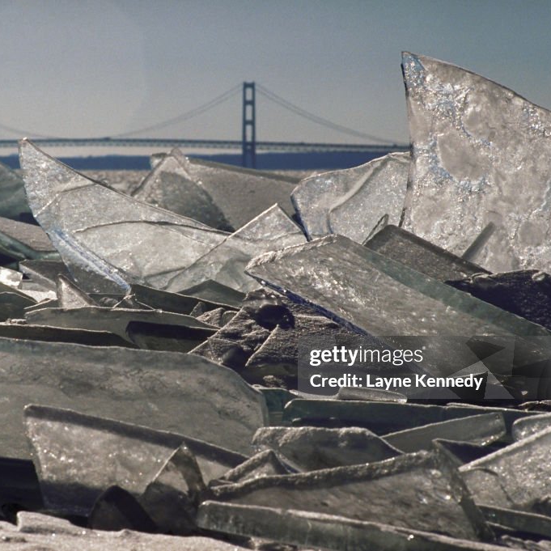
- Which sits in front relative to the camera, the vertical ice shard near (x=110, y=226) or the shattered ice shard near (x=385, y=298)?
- The shattered ice shard
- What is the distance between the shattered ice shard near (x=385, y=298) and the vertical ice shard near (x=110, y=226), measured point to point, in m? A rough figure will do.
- 1.2 m
